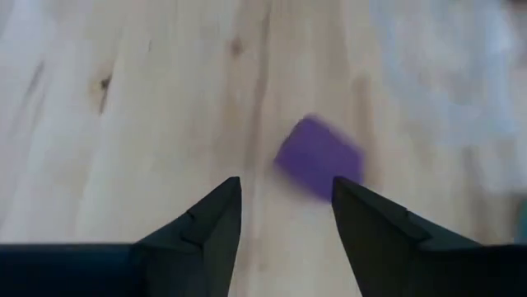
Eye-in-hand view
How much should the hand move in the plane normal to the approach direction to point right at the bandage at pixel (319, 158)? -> 0.030 m to the right / 0.021 m down
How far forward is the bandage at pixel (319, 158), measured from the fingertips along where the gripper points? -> About 0.085 m
